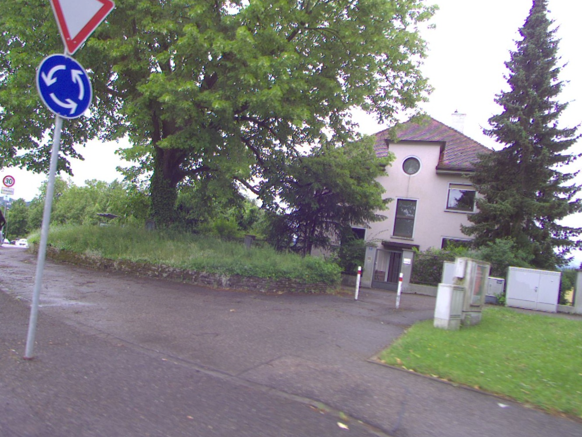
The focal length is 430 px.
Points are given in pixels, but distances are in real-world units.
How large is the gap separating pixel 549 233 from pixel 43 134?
1914cm

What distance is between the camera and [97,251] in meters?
13.4

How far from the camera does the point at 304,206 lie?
20338mm

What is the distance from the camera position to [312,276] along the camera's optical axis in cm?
1269

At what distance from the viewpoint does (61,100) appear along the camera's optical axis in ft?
13.9

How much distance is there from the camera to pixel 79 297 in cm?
853

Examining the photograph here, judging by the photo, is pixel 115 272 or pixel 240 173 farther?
pixel 115 272

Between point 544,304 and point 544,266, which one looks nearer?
point 544,304

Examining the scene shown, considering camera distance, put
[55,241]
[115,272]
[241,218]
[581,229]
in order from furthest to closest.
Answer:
[241,218]
[581,229]
[55,241]
[115,272]

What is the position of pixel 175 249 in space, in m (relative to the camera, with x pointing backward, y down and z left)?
(-13.18, 0.93, 3.60)

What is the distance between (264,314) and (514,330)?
5530 mm

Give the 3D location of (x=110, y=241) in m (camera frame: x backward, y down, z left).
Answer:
(-14.25, 0.74, 6.11)

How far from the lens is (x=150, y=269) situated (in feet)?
40.1

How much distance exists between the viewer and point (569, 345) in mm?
8209

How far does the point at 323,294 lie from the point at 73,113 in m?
9.48

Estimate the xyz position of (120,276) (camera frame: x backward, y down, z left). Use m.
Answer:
(-12.29, 1.62, 5.00)

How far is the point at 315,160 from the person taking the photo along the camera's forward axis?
22.0 m

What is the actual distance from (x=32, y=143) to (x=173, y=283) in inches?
251

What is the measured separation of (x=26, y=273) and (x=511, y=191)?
769 inches

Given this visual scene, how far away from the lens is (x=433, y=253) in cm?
2089

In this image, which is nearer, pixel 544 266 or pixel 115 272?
pixel 115 272

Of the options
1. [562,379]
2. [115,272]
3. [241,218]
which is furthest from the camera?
[241,218]

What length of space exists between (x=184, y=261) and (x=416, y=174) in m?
17.5
